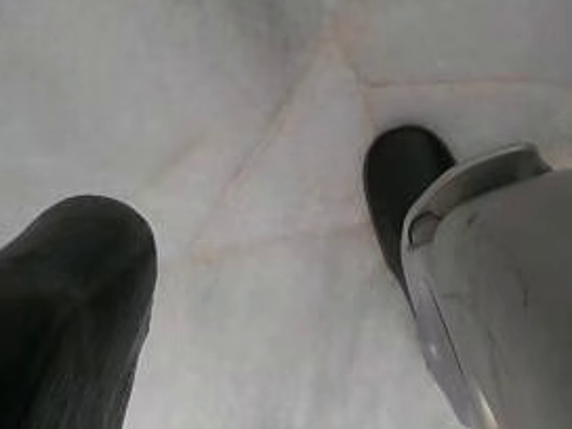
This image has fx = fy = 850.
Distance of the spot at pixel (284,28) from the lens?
It's roughly 0.585 meters from the lens.
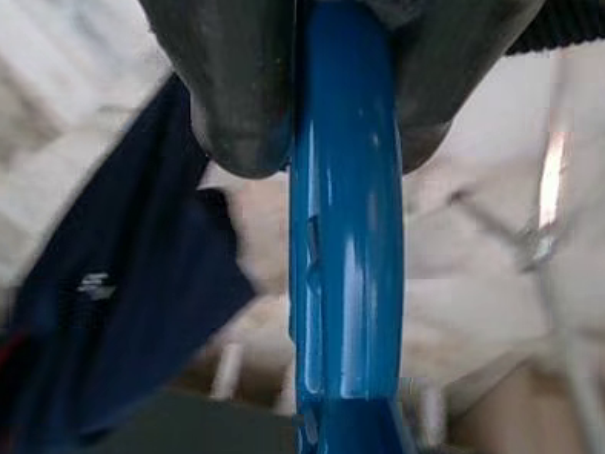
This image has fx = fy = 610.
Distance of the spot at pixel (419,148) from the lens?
It's roughly 0.082 meters from the lens.
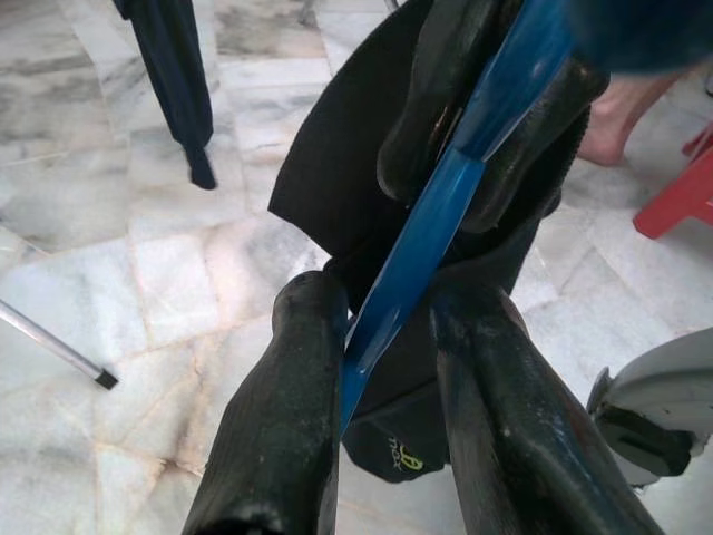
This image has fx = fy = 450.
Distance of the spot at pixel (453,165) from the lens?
It's roughly 0.086 meters from the lens.
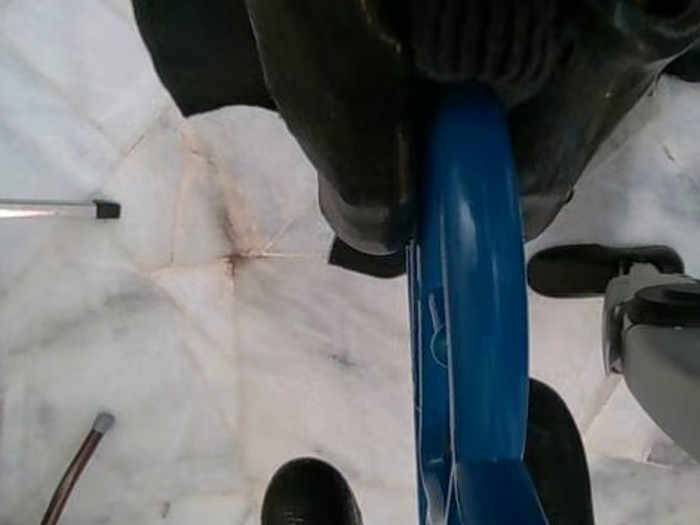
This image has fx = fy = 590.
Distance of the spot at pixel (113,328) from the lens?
It's roughly 0.925 meters from the lens.
